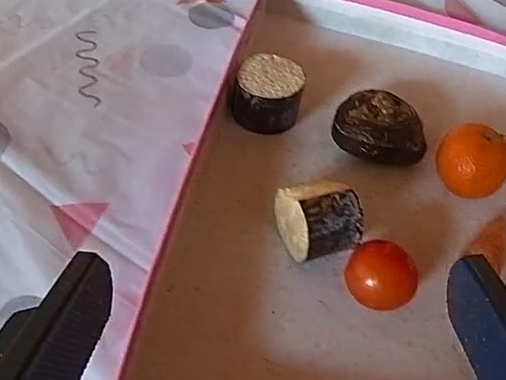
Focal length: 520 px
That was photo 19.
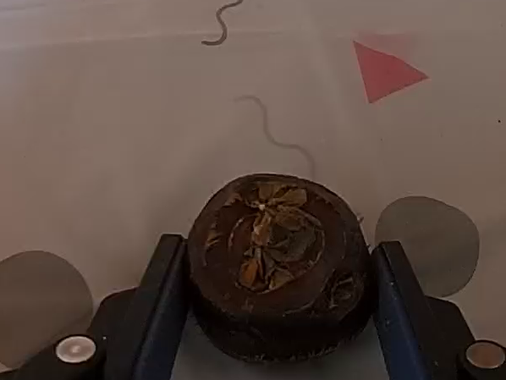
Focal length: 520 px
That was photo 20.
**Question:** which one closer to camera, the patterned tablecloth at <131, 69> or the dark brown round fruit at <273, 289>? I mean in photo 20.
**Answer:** The dark brown round fruit.

